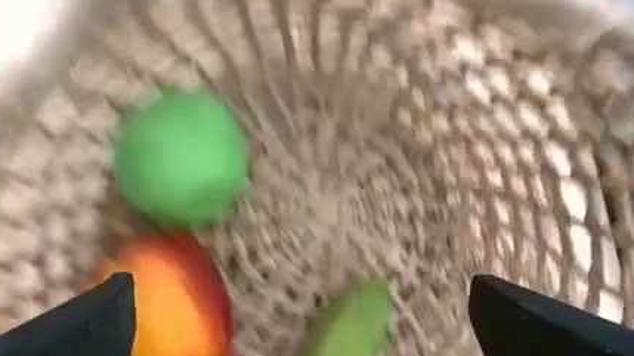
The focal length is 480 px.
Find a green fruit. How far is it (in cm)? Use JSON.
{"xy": [182, 154], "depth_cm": 26.1}
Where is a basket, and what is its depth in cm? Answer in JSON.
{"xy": [491, 138], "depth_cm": 31.6}
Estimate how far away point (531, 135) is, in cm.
28.2
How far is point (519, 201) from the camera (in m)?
0.32
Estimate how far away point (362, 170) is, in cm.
35.4
